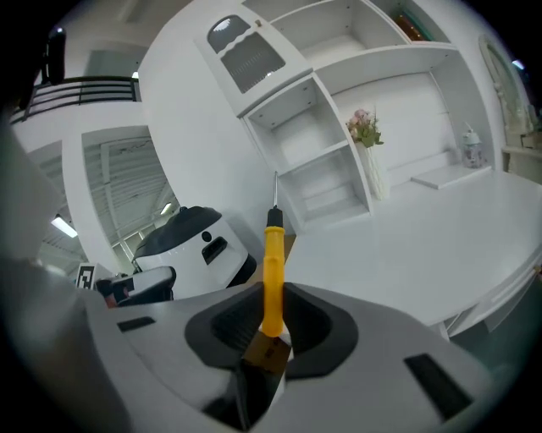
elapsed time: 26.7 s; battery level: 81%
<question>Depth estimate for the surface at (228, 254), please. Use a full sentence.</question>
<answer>The picture puts the surface at (228, 254) at a depth of 64.9 centimetres.</answer>
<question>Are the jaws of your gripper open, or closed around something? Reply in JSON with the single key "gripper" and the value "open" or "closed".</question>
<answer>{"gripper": "closed"}</answer>
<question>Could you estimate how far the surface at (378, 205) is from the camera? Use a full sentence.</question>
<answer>The depth of the surface at (378, 205) is 39.7 centimetres.</answer>
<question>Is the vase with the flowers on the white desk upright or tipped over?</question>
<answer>Upright</answer>
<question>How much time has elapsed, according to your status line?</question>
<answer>26.7 s</answer>
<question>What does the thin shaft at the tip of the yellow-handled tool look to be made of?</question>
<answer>Metal</answer>
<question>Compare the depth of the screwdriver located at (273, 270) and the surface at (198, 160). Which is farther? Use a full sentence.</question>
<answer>When the screwdriver located at (273, 270) and the surface at (198, 160) are compared by camera distance, the farther is the surface at (198, 160).</answer>
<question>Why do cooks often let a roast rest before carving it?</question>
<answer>Resting helps the meat hold on to its juices when it is cut.</answer>
